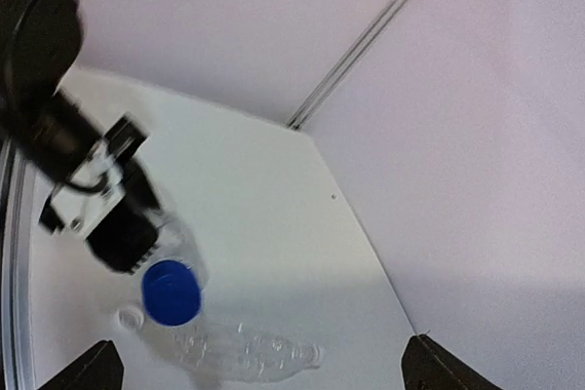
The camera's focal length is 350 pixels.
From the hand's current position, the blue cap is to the left.
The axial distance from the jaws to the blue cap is 6.2 centimetres.
